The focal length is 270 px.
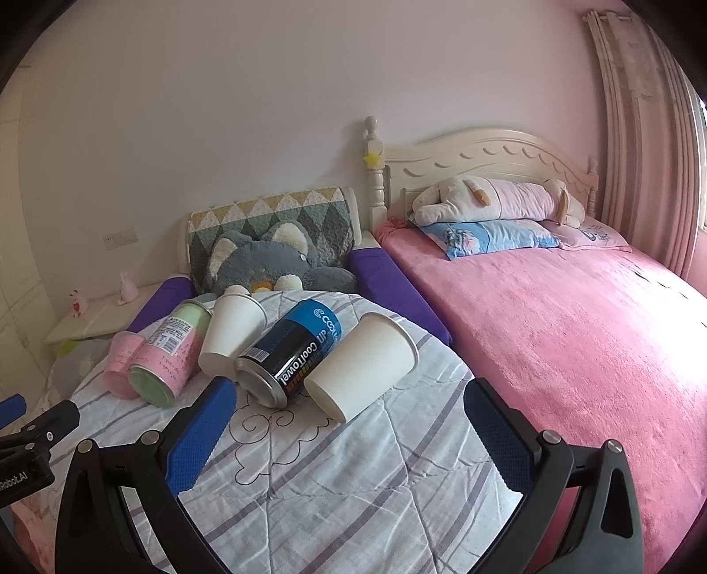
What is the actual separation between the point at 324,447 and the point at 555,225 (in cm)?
143.8

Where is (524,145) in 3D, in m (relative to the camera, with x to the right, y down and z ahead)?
(0.967, -0.861, 1.077)

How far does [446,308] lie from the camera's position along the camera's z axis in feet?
2.157

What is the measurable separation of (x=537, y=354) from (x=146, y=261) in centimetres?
157.6

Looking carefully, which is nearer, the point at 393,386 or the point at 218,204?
the point at 393,386

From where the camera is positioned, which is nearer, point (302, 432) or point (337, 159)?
point (302, 432)

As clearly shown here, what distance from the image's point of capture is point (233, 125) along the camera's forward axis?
90.2 centimetres

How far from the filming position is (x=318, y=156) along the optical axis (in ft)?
3.419

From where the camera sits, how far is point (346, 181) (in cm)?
111.3

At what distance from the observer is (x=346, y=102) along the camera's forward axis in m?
0.936

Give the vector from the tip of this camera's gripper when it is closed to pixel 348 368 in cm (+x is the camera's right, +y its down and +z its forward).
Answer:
(-0.1, 1.6, 8.7)

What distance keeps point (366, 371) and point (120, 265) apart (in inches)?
59.58

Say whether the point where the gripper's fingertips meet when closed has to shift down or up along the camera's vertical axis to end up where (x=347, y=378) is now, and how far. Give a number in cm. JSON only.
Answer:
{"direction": "down", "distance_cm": 2.3}

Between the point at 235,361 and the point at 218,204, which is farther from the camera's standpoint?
the point at 218,204

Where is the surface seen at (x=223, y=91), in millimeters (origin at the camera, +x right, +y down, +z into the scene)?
(-531, -904, 808)

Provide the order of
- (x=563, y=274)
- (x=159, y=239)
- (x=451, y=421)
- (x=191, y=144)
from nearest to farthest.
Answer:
(x=451, y=421), (x=563, y=274), (x=191, y=144), (x=159, y=239)

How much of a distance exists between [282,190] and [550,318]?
1092mm

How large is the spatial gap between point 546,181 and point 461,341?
125.6cm

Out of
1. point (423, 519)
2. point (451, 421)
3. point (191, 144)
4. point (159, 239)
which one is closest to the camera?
point (423, 519)

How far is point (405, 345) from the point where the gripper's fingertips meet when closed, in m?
0.114

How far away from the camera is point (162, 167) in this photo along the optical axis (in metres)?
0.910

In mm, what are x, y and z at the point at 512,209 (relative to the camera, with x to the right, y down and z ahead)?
(737, -417, 1007)

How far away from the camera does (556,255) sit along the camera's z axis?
88.0 cm

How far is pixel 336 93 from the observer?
0.908 metres

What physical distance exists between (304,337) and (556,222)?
4.721ft

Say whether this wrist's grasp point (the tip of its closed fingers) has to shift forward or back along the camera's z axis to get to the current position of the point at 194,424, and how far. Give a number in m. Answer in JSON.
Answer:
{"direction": "back", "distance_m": 0.057}

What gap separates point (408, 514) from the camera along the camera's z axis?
0.144 metres
